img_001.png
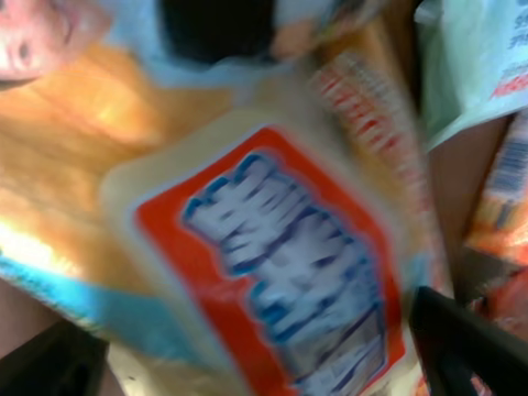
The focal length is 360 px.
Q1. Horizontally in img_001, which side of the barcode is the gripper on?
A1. left

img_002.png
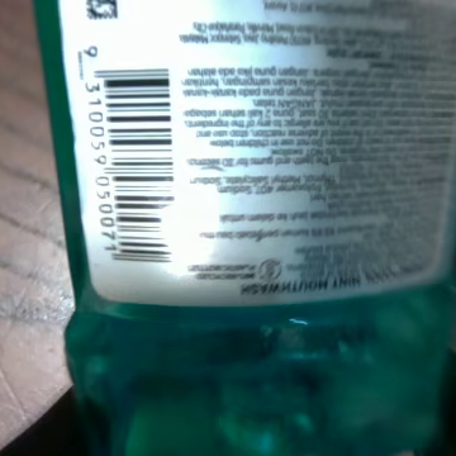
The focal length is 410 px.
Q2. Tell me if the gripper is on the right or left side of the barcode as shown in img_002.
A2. right

